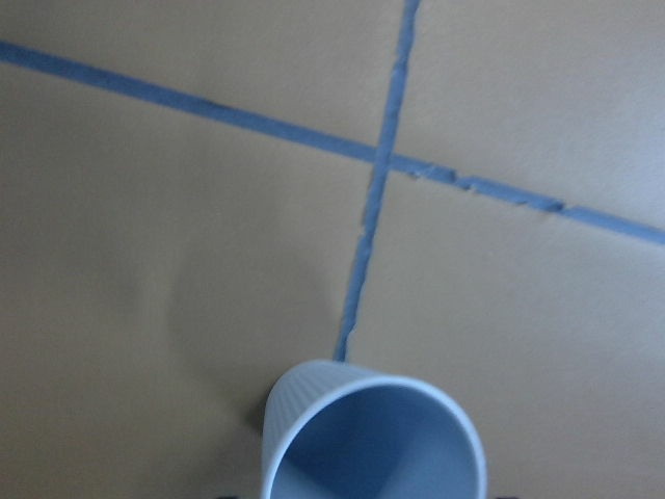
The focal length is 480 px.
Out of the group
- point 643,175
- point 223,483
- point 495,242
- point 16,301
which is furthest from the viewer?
point 643,175

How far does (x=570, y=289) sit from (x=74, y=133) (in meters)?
0.305

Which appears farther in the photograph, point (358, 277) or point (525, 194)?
point (525, 194)

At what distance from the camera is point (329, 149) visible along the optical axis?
0.275m

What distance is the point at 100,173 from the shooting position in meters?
0.244

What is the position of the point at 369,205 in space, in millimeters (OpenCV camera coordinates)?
(21, -27, 280)

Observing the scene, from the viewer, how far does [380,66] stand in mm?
283

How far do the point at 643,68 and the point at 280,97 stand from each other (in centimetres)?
25.6

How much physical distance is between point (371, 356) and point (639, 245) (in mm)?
204

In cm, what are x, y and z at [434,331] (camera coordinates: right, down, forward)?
(6.1, 4.7, 28.9)

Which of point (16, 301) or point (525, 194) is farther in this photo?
point (525, 194)

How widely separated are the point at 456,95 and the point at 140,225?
19.8 cm

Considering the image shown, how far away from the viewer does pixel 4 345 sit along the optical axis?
0.760 feet

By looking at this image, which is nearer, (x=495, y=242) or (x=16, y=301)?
(x=16, y=301)

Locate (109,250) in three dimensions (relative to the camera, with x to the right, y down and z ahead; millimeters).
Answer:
(-113, -1, 244)

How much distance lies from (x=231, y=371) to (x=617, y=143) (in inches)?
11.42

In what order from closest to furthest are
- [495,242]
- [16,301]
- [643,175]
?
[16,301] < [495,242] < [643,175]

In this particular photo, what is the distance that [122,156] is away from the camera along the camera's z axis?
0.247 m

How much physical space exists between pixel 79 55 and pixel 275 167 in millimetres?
112

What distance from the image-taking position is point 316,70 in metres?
0.273

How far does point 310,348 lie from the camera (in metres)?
0.270

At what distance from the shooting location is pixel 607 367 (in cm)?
32.1

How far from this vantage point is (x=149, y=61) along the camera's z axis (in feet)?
0.823
